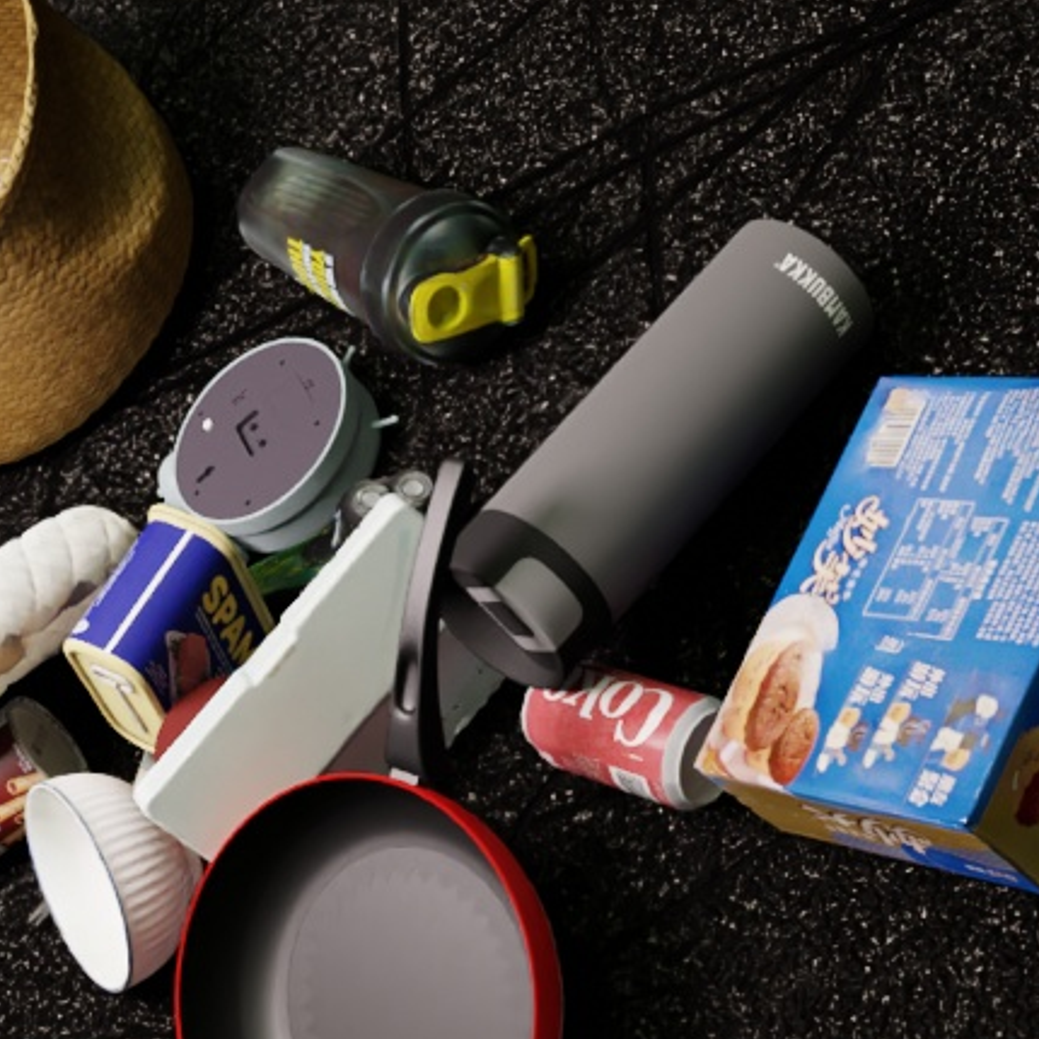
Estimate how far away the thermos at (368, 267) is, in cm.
127.7
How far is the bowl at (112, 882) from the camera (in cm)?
117.3
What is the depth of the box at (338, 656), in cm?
109.2
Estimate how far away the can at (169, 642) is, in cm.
119.4
